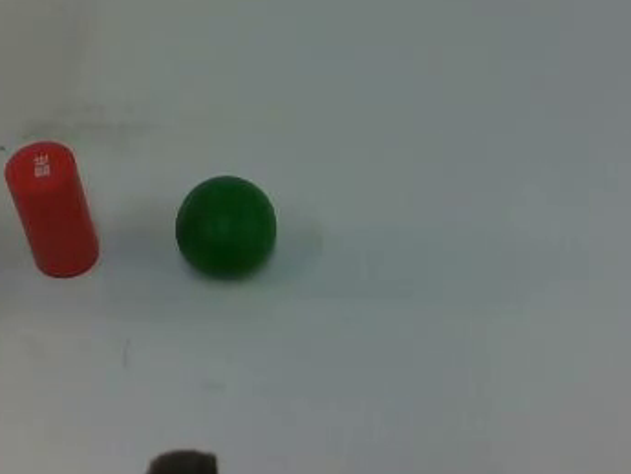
**need distance the green ball near [224, 227] to the red cylinder near [41, 172]
A) 0.036 metres B) 0.017 metres C) 0.077 metres**
C) 0.077 metres

**For a two-finger grasp, how wide is the red cylinder?
A) 0.013 metres B) 0.027 metres**
B) 0.027 metres

**Please work out how wide the green ball is.
A) 0.021 metres B) 0.011 metres C) 0.081 metres D) 0.042 metres**
D) 0.042 metres

**How far away does the red cylinder sit from the point where this was shot?
A) 0.447 metres B) 1.251 metres C) 0.630 metres D) 0.888 metres**
A) 0.447 metres

**Work out how far the green ball is from the camera's viewpoint.
A) 0.242 metres B) 0.459 metres**
B) 0.459 metres

